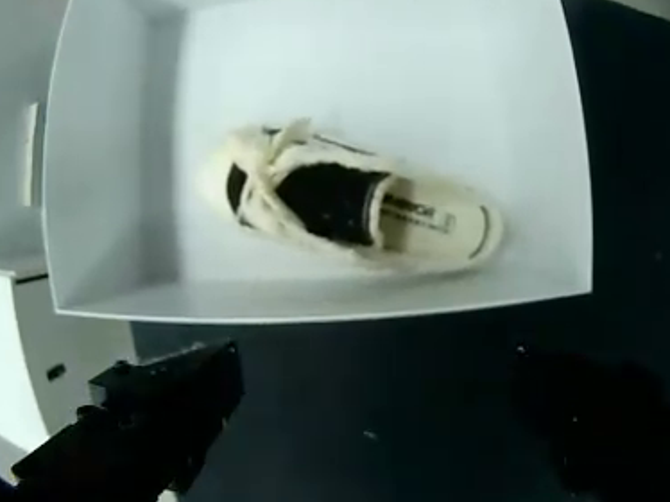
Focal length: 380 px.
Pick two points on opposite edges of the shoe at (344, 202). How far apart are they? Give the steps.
Physical size: about 23.8 cm
Edge pixels: (219, 151), (484, 260)
Size in the image = sqrt((484 - 219)^2 + (260 - 151)^2) = 287 px
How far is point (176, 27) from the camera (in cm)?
34.1
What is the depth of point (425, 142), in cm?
34.3
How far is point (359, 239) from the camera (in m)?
0.28
